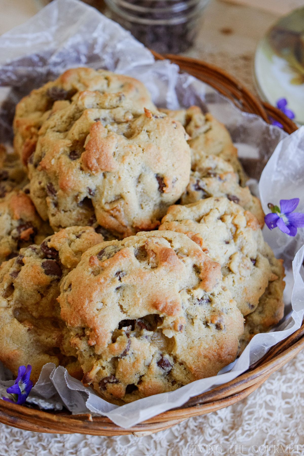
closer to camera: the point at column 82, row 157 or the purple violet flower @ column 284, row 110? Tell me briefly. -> the point at column 82, row 157
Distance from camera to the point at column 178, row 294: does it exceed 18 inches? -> no
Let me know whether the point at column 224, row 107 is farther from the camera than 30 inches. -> no
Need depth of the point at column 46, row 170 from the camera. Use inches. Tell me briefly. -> Approximately 12.2 inches.
